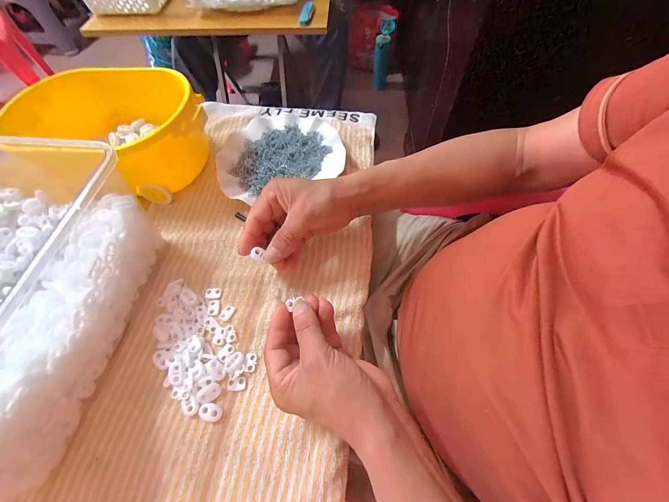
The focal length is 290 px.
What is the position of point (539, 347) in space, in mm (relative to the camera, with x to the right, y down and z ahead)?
(151, 71, 211)

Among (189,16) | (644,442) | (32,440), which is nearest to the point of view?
(644,442)

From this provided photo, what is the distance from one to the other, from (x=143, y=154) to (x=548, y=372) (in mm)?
442

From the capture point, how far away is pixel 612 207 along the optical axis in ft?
0.693

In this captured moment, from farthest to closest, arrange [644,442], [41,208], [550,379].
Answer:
1. [41,208]
2. [550,379]
3. [644,442]

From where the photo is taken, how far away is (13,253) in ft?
0.998

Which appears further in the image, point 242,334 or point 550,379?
point 242,334

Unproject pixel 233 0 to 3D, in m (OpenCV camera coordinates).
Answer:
(-0.237, -0.590, 0.675)

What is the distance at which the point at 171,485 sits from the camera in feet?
0.837

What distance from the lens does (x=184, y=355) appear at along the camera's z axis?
0.974ft

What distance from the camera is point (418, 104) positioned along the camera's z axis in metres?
1.159

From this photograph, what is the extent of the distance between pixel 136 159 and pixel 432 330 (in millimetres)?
379

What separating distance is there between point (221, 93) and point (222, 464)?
1.225 meters

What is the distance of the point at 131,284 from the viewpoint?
0.313 metres

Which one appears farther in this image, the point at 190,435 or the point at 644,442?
the point at 190,435

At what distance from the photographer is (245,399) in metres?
0.286

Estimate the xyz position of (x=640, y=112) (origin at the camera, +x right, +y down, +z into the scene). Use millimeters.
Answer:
(238, -108, 223)

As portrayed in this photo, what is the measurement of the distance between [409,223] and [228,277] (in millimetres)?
252

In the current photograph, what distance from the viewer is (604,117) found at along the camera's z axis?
9.83 inches

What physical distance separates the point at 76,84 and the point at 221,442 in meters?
0.500

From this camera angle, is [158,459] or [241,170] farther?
[241,170]

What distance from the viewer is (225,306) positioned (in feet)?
1.100

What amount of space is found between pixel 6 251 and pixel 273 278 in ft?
0.916
